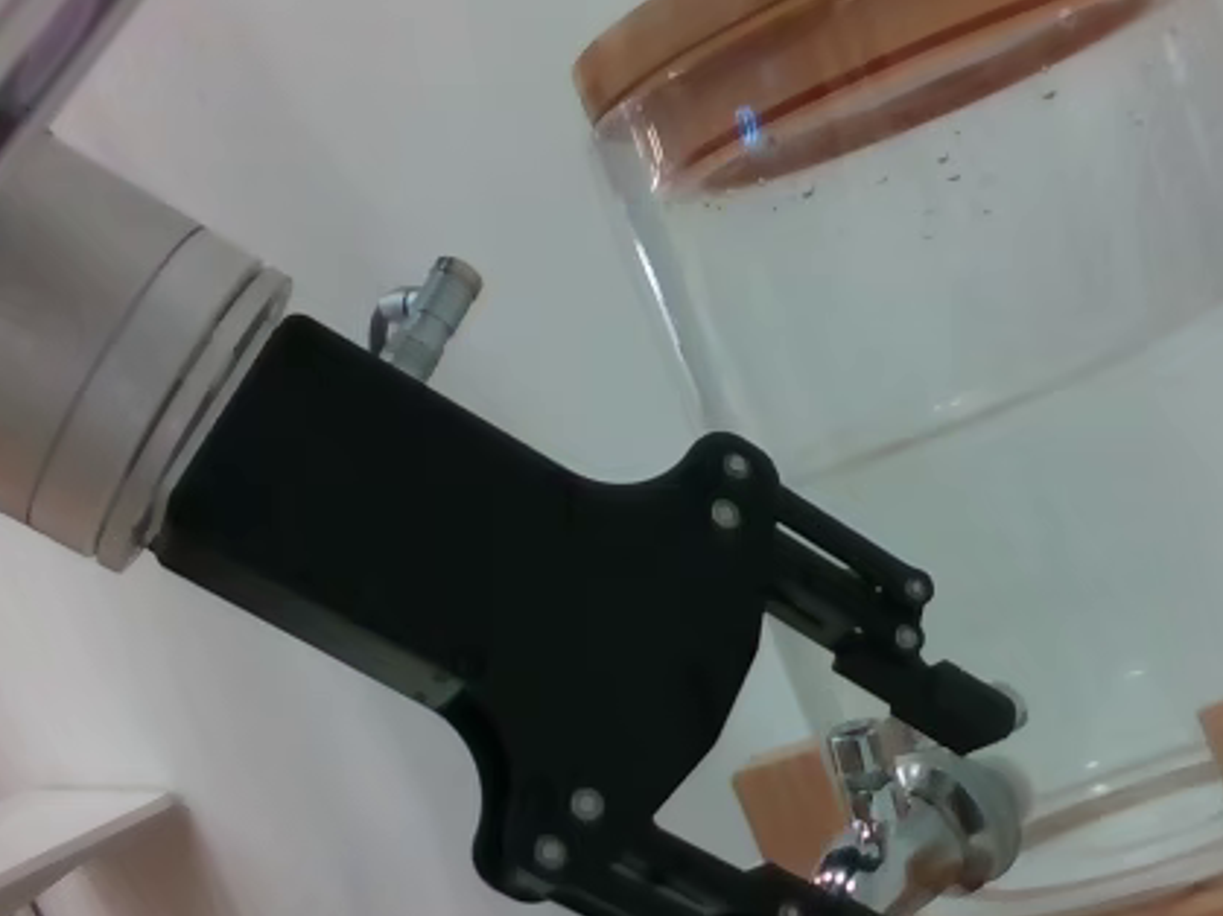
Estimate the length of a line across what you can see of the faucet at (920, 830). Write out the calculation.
Real span: about 4.3 cm
Edges: (843, 796), (1006, 869)
Span in pixels = sqrt((1006 - 843)^2 + (869 - 796)^2) = 179 px
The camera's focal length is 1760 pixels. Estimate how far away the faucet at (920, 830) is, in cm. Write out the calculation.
Depth = focal length * real span / span in pixels = 1760 * 4.3 / 179 = 42.3 cm
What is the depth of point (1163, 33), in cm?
39.0
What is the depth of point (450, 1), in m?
0.900
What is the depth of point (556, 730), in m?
0.292
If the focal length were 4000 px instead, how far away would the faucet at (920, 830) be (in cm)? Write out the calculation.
Depth = focal length * real span / span in pixels = 4000 * 4.3 / 179 = 96.1 cm
